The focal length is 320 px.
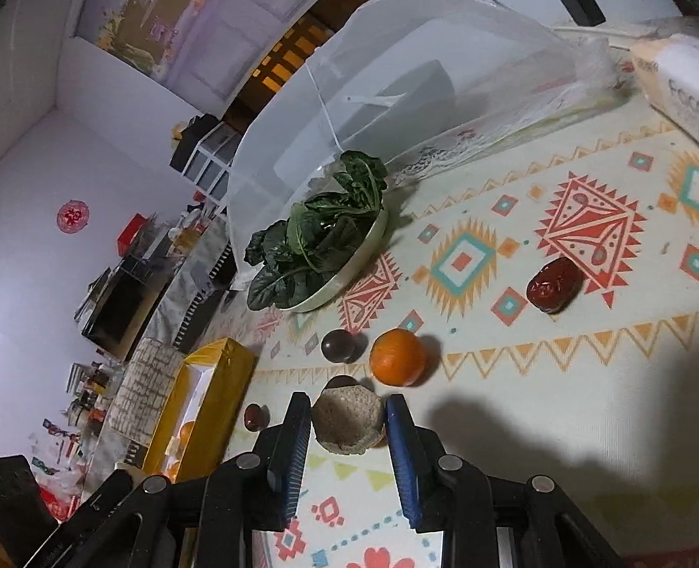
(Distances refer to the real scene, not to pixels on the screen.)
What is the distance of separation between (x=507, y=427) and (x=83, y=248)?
2260 millimetres

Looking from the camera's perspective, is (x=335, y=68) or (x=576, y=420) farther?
(x=335, y=68)

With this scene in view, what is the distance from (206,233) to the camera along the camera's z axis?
1.595 metres

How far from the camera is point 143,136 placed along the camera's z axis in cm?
159.2

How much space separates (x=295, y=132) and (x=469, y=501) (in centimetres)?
52.4

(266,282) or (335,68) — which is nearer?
(266,282)

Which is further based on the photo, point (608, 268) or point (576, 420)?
point (608, 268)

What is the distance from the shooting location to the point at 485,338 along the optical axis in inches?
6.08

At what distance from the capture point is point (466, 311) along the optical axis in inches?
6.89

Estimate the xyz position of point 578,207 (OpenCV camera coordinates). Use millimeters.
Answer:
(139, -51, 150)

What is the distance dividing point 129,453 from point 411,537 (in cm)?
149.4

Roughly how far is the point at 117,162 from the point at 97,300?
1226 mm

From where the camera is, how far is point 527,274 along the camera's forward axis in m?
0.156

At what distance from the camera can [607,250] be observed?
0.400 feet

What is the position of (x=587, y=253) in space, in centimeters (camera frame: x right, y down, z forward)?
(12.6, -2.0, 13.2)

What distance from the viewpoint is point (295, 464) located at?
0.078 m

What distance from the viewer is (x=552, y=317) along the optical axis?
130mm
